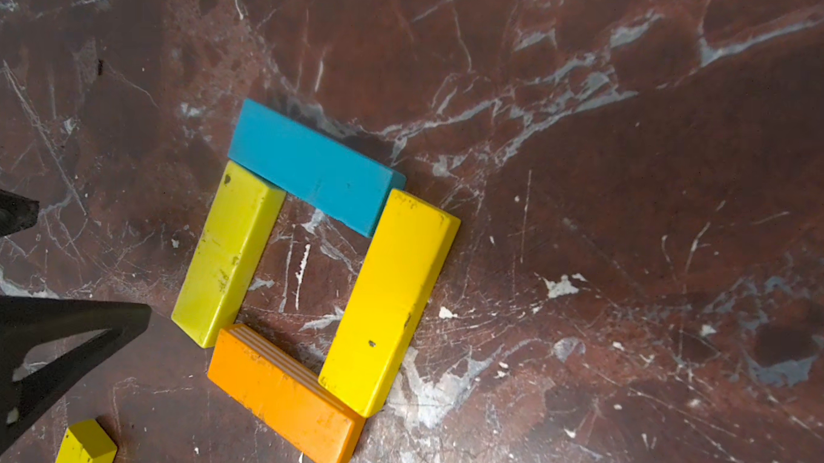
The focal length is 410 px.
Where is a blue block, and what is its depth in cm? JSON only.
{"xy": [314, 169], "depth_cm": 18.6}
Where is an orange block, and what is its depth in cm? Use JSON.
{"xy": [286, 399], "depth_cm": 19.7}
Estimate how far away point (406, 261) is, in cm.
17.1
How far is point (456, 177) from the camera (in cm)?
17.8
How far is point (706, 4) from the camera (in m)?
0.14
